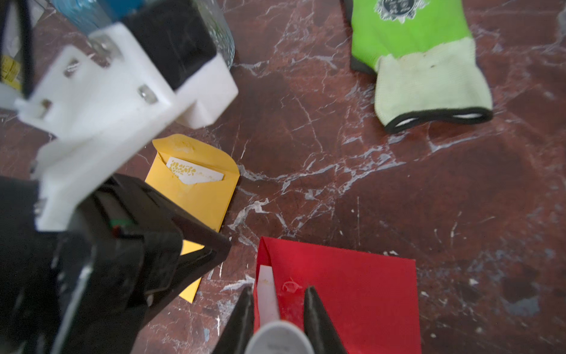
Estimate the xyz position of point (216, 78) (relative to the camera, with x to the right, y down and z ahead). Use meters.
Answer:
(-0.030, -0.041, 0.091)

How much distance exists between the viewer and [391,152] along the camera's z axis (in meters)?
0.172

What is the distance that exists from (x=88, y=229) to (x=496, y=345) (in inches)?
8.29

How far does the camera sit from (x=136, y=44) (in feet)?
0.231

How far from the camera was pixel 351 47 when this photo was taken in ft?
0.659

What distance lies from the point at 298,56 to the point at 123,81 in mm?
194

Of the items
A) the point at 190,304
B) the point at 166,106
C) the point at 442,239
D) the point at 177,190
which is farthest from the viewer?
the point at 177,190

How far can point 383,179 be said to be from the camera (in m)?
0.166

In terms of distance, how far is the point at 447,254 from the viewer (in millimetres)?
142

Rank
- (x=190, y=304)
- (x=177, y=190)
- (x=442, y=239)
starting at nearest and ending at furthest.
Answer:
(x=442, y=239)
(x=190, y=304)
(x=177, y=190)

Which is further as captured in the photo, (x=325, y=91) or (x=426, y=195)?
(x=325, y=91)

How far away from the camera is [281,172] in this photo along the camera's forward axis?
0.189m

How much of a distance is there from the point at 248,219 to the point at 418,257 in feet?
0.435

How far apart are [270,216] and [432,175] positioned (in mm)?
131

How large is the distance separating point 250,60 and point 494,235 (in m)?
0.268

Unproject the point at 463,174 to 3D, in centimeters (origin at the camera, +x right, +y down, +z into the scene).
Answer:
(13.4, -0.2, 15.5)

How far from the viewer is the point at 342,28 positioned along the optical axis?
0.745ft

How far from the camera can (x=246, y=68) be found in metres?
0.242

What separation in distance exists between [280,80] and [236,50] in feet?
0.267

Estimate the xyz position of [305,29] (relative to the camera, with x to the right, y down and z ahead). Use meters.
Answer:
(0.026, -0.160, 0.240)

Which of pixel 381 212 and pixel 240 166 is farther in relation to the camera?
pixel 240 166

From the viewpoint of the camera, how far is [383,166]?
17.0cm

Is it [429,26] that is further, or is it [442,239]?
[429,26]
